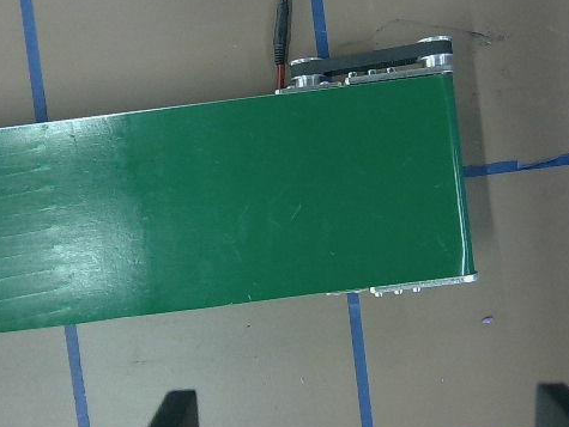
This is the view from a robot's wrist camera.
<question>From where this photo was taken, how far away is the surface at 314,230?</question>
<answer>41.1 centimetres</answer>
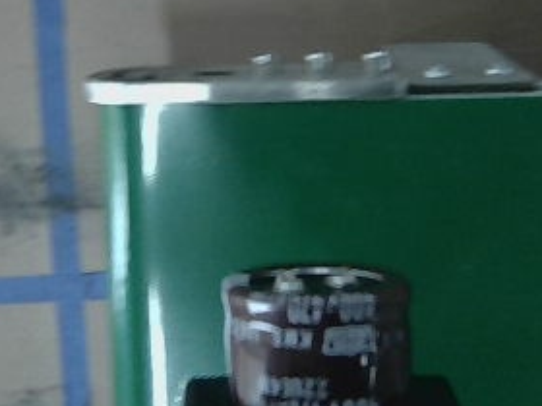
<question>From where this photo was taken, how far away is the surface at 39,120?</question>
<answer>31.1 centimetres</answer>
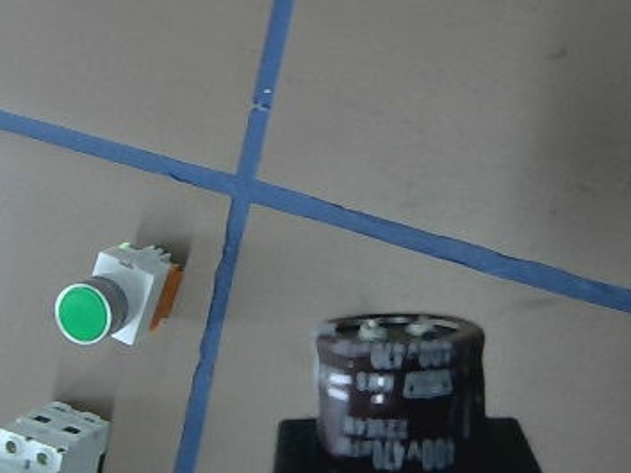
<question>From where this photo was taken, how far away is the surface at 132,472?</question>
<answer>44.7 centimetres</answer>
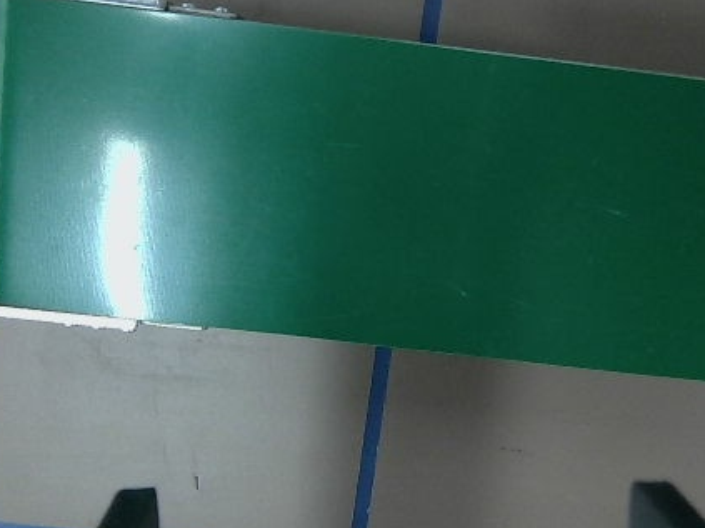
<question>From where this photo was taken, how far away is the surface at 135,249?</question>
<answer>37.6 centimetres</answer>
